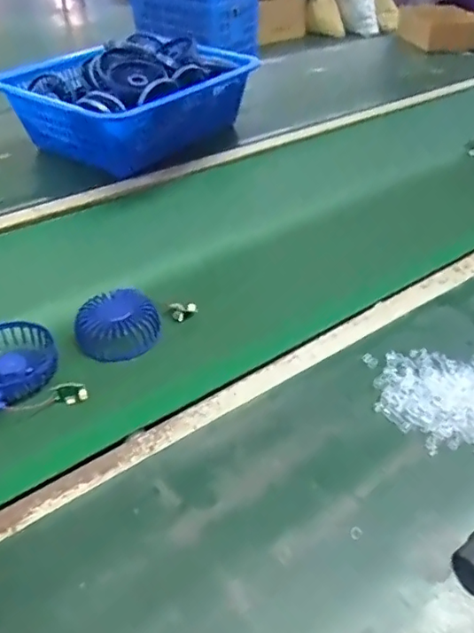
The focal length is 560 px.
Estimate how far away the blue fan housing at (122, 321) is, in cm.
60.1
